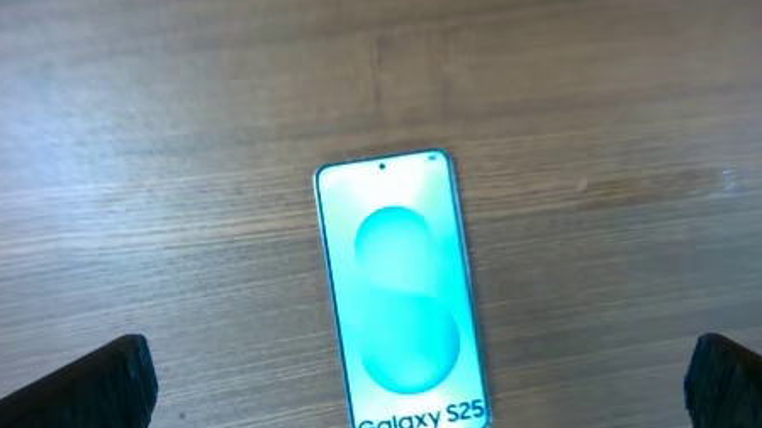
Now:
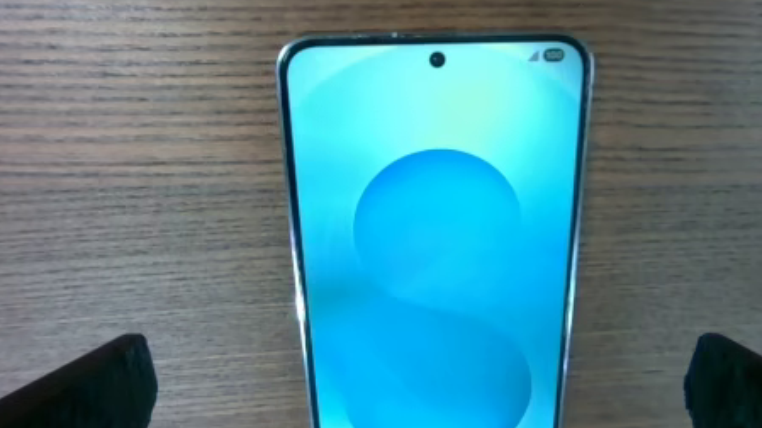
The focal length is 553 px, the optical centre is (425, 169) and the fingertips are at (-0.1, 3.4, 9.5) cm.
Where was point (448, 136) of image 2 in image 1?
[392, 200]
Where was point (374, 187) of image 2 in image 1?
[361, 229]
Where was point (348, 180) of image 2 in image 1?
[349, 227]
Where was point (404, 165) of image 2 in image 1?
[374, 216]
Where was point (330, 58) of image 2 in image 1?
[336, 170]
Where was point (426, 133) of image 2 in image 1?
[382, 199]
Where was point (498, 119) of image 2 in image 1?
[413, 189]
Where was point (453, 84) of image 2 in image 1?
[391, 176]
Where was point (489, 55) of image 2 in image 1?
[404, 161]
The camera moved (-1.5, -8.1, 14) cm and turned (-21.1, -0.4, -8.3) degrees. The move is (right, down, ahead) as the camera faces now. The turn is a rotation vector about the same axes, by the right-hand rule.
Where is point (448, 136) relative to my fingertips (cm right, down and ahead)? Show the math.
Match in image 1: (392, 200)
Lens distortion: small
With the camera's turn undone = (392, 200) rotated by (21.1, 0.4, 8.3) degrees = (405, -14)
Shift in y = -14 - 136 = -150 px
Pixels from centre = -14 - 169 = -183 px
Depth = (focal length * move down - pixels from centre * move ahead) / shift = (553 * (-8.1) - (-183) * 14) / (-150) = (-4479.3 - (-2562)) / (-150) = -1917.3 / (-150) = 12.8 cm
Right of the camera = (x - centre x) * depth / focal length = (448 - 425) * 12.8 / 553 = 0.5 cm
Down from the camera = (y - centre y) * depth / focal length = (136 - 169) * 12.8 / 553 = -0.8 cm
Offset = (right, down, depth) - fingertips = (0.5, -0.8, 12.8) - (-0.1, 3.4, 9.5) = (0.6, -4.2, 3.3) cm
Between the fingers? no
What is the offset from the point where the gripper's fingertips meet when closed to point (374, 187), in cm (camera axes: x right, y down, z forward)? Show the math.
Match in image 1: (361, 229)
Lens distortion: small
With the camera's turn undone = (361, 229) rotated by (21.1, 0.4, 8.3) degrees = (370, 12)
Shift in y = 12 - 187 = -175 px
Pixels from centre = 12 - 169 = -157 px
Depth = (focal length * move down - pixels from centre * move ahead) / shift = (553 * (-8.1) - (-157) * 14) / (-175) = (-4479.3 - (-2198)) / (-175) = -2281.3 / (-175) = 13.0 cm
Right of the camera = (x - centre x) * depth / focal length = (374 - 425) * 13.0 / 553 = -1.2 cm
Down from the camera = (y - centre y) * depth / focal length = (187 - 169) * 13.0 / 553 = 0.4 cm
Offset = (right, down, depth) - fingertips = (-1.2, 0.4, 13.0) - (-0.1, 3.4, 9.5) = (-1.1, -3.0, 3.5) cm
Between the fingers? no
